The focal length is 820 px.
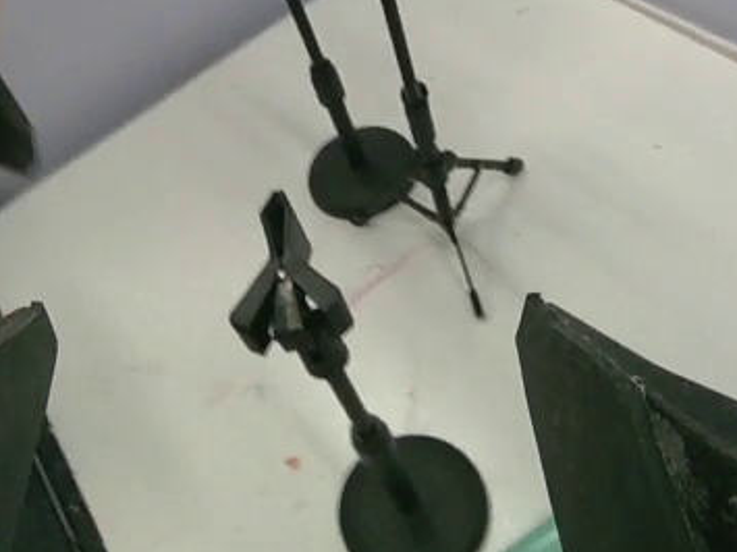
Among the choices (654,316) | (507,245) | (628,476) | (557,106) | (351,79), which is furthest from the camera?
(351,79)

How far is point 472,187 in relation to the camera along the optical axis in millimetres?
759

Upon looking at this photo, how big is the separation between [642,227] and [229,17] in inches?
22.38

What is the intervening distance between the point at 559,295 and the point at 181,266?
0.359 m

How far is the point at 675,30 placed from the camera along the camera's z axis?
811mm

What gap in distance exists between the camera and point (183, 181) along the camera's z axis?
0.860 meters

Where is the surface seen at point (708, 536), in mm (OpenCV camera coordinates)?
(33, 25, 82)

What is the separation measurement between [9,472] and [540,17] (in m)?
0.839

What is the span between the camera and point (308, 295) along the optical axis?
0.361 m

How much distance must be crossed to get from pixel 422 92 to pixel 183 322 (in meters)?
0.315

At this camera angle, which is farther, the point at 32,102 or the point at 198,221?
the point at 32,102

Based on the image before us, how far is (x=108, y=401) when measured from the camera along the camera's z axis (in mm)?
727

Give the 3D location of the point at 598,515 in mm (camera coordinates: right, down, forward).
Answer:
(30, 32, 113)

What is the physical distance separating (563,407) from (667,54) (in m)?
0.756

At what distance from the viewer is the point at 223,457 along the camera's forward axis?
0.670 m

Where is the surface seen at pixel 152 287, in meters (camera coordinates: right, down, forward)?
(-0.211, 0.011, 0.788)

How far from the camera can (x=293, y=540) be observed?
61.9 cm

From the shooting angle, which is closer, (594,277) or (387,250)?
(594,277)

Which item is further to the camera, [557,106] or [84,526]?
[557,106]

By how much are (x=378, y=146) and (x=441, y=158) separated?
0.150 metres

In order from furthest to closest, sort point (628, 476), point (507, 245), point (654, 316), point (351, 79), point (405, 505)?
1. point (351, 79)
2. point (507, 245)
3. point (654, 316)
4. point (405, 505)
5. point (628, 476)

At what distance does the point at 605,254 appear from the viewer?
2.264 feet

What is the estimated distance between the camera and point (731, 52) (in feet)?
2.552
